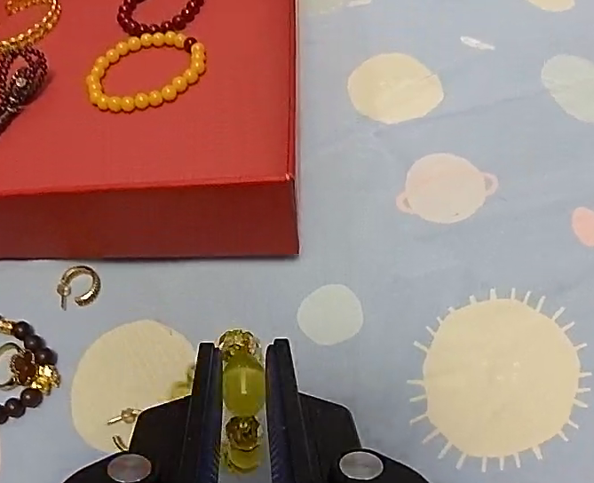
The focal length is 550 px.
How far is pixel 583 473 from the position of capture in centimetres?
16.7

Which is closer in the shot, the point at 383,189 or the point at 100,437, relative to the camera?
the point at 100,437

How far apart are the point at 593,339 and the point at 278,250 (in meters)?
0.13

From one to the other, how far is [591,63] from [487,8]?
70 mm

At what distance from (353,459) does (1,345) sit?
0.18 m

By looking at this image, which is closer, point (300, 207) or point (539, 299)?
point (539, 299)

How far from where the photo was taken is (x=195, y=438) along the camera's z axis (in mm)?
83

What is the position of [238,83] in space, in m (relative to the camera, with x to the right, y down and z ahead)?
(-0.029, -0.080, 0.270)

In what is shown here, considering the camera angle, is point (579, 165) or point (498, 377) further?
point (579, 165)

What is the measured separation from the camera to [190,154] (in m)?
0.25

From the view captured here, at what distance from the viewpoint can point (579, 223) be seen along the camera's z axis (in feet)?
0.71

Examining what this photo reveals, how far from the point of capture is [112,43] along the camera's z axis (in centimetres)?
29.9

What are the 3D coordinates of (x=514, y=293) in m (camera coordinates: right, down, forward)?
(0.086, 0.021, 0.205)

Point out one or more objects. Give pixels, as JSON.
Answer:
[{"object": "yellow bead bracelet", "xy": [243, 386]}]

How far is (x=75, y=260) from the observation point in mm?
226

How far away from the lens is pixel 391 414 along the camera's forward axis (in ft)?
0.61

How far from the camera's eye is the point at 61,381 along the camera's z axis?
0.20 meters

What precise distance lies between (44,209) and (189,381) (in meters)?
0.08
